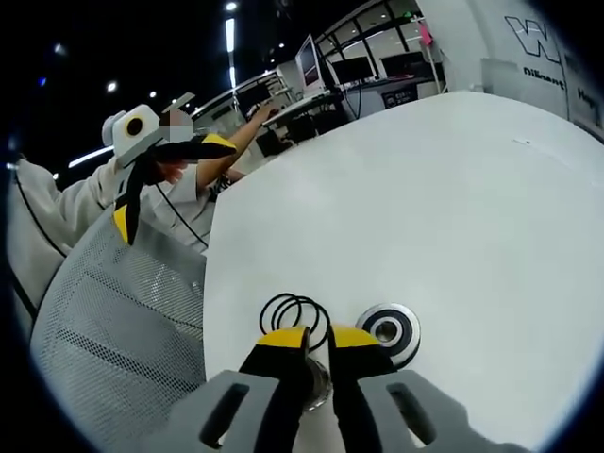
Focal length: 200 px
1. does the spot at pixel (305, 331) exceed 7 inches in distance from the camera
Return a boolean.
False
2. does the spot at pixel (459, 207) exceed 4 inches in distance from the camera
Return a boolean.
True
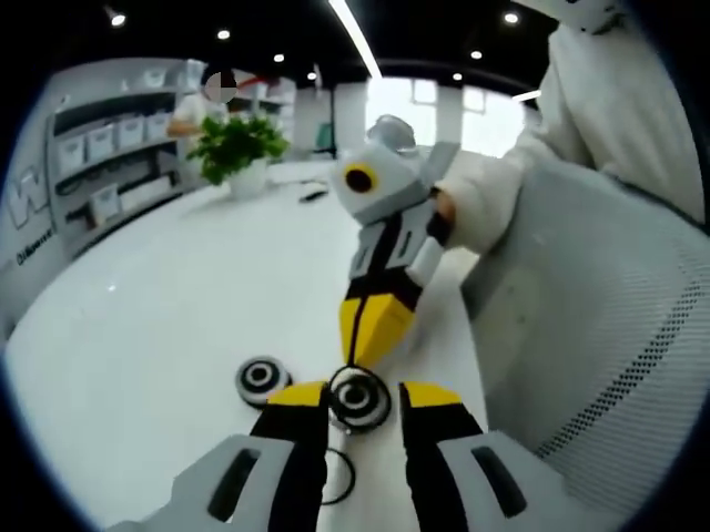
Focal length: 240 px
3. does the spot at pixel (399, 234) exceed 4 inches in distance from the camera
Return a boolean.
True
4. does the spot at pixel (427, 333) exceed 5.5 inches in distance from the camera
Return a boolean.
True
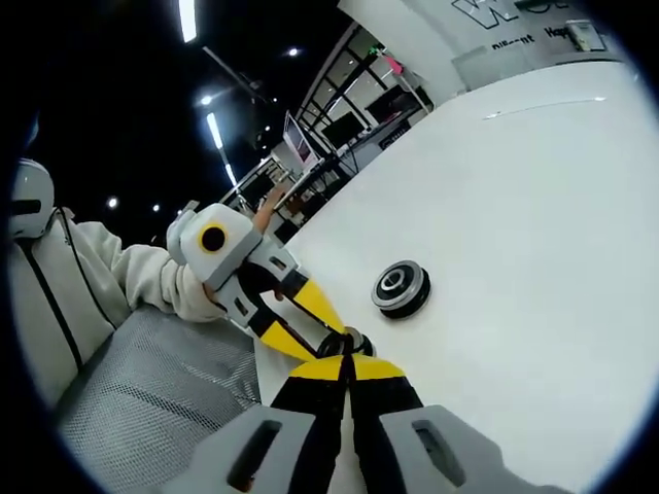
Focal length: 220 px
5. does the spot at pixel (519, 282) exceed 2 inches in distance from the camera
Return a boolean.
True
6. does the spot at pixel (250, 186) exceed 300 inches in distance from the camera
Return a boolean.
False
